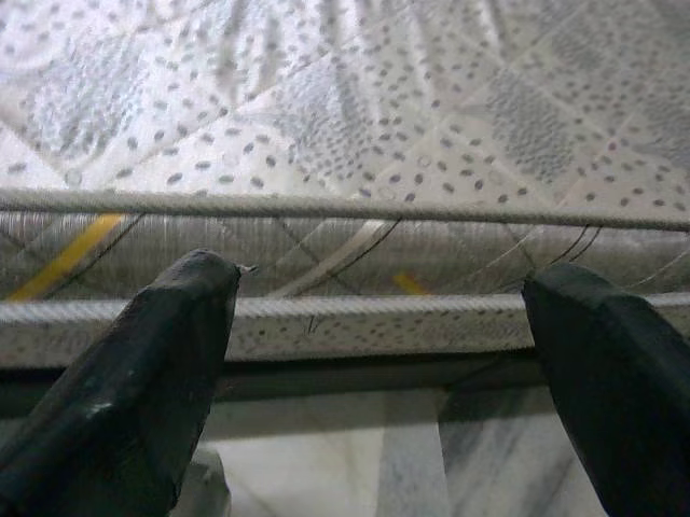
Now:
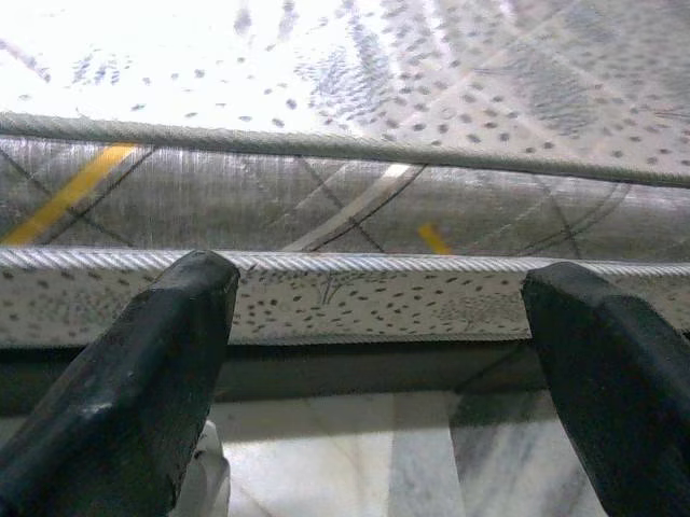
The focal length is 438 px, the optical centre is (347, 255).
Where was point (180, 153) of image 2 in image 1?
[164, 220]
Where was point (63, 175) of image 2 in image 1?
[56, 245]
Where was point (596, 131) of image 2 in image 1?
[571, 173]
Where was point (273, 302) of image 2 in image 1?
[261, 332]
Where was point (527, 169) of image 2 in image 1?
[498, 220]
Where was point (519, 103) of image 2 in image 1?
[496, 146]
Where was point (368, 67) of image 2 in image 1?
[347, 113]
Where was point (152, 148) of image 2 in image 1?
[138, 216]
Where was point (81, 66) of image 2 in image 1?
[69, 129]
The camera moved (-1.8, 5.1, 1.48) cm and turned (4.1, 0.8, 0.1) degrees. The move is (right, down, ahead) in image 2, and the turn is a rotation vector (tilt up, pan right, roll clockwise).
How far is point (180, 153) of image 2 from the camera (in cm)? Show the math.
Match in image 1: (164, 220)
Lens distortion: small
Corrected for the turn = (164, 220) rotated by (-4.1, -0.8, -0.1) degrees = (157, 252)
Shift in y = 252 - 153 = 99 px
Pixels from centre = 252 - 255 = -3 px
Depth = (focal length · move down - pixels from centre · move ahead) / shift = (438 · 5.1 - (-3) · 1.48) / 99 = (2233.8 - (-4.44)) / 99 = 2238.24 / 99 = 22.6 cm
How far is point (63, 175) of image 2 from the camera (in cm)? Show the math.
Match in image 1: (56, 245)
Lens distortion: small
Corrected for the turn = (56, 245) rotated by (-4.1, -0.8, -0.1) degrees = (47, 277)
Shift in y = 277 - 175 = 102 px
Pixels from centre = 277 - 255 = 22 px
Depth = (focal length · move down - pixels from centre · move ahead) / shift = (438 · 5.1 - 22 · 1.48) / 102 = (2233.8 - 32.56) / 102 = 2201.24 / 102 = 21.6 cm
